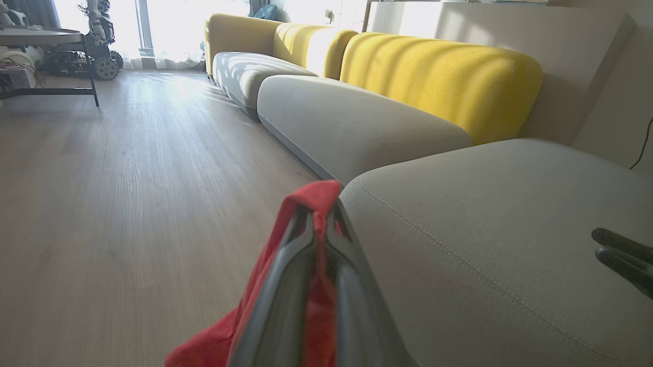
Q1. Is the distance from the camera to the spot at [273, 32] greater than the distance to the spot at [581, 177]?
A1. yep

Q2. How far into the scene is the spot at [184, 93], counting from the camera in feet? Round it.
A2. 7 ft

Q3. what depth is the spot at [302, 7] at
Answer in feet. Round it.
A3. 8 ft

